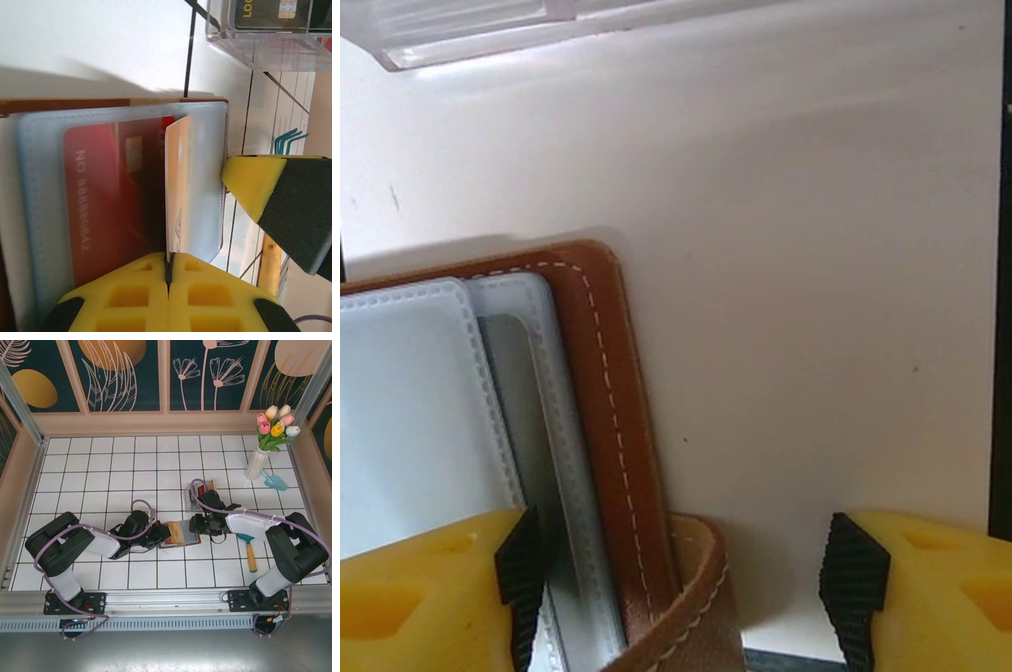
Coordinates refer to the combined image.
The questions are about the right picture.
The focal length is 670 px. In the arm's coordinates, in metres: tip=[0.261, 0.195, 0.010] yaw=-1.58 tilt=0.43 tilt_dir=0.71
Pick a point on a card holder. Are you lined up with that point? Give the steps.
Card holder: at (616, 391)
Where the gripper would land: (690, 542)
Gap right in the picture ≈ -0.009 m
Gap up in the picture ≈ 0.022 m
Picture right, in the arm's axes = (cos(yaw), sin(yaw)) = (cos(-1.58), sin(-1.58)) = (-0.009, -1.000)
Picture up, in the arm's axes = (-sin(yaw), cos(yaw)) = (1.000, -0.009)
Move = gap right · picture right + gap up · picture up = -0.009 · (-0.009, -1.000) + 0.022 · (1.000, -0.009) = (0.022, 0.009) m
New position = tip + move = (0.261, 0.195) + (0.022, 0.009) = (0.283, 0.204) m
Distance to move = √(0.022² + 0.009²) = 0.024 m
Lined up (within 0.02 m)? 0.024 ≥ 0.02, so no
